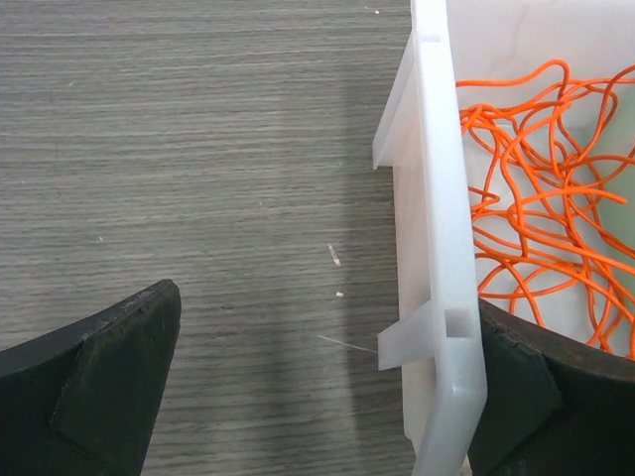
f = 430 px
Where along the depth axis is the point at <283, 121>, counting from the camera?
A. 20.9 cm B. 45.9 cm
A

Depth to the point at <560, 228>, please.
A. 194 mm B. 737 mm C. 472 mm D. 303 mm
A

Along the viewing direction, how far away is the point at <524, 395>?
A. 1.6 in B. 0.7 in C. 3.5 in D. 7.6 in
C

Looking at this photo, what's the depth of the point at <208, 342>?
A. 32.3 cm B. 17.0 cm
B

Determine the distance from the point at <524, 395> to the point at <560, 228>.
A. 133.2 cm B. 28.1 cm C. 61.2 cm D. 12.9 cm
D

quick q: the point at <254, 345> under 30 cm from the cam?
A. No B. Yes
B

